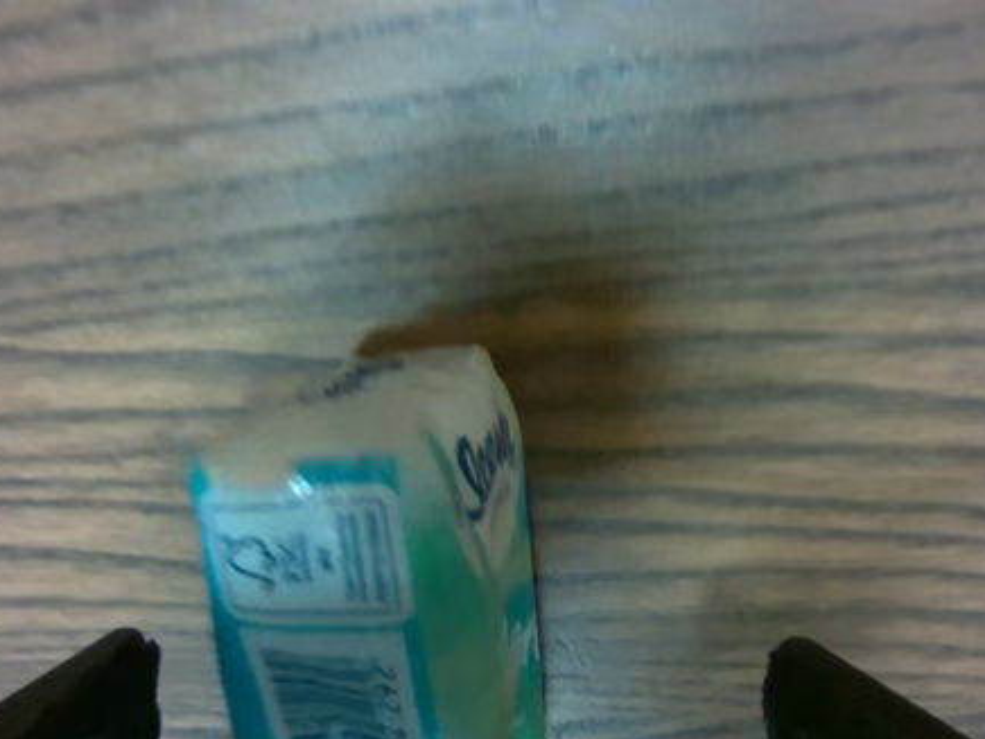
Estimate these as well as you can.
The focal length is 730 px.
Sideways adjustment for the teal packet at pixel (362,511), in centimeters?
Left: 1.0 centimetres

